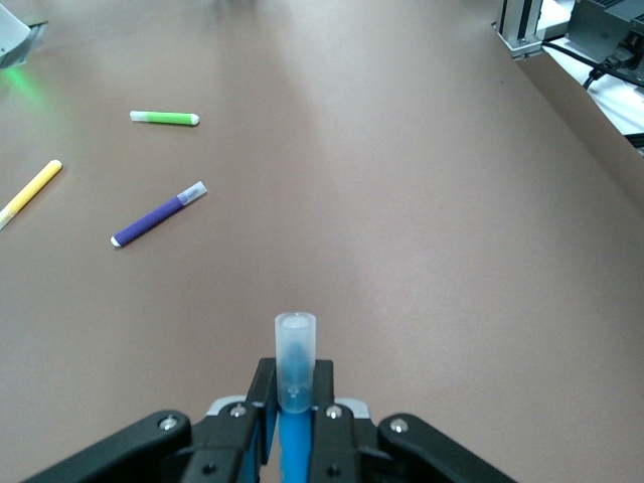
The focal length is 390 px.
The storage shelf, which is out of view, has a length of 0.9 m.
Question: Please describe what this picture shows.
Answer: A black robotic gripper holds a bright blue marker with a translucent cap above a brown surface on which green, purple and yellow markers lie.

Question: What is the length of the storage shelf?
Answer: The storage shelf is 0.9 m long.

Question: am i right that pixel (580, 37) is further from camera than the blue marker at (296, 353)
Yes or no?
Answer: yes

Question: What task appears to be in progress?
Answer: Picking up or sorting markers.

Question: Give the 3D distance separating pixel (580, 37) and the blue marker at (296, 353).
Answer: 0.57 m

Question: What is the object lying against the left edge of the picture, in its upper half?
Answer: It is a yellow marker.

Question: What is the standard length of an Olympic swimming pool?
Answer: 50 metres.

